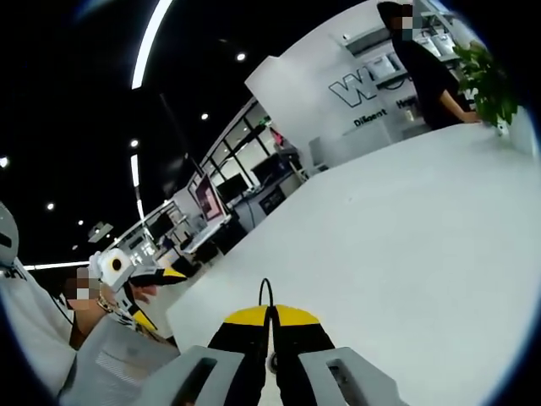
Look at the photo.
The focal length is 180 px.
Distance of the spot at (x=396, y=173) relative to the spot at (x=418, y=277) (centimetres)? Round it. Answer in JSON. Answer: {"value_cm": 42}
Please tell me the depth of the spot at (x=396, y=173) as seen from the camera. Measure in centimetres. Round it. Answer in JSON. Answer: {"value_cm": 45}
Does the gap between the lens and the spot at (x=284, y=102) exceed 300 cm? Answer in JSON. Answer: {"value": false}
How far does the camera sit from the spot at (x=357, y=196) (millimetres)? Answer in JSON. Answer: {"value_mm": 492}
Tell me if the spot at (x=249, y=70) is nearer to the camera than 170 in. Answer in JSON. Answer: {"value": true}
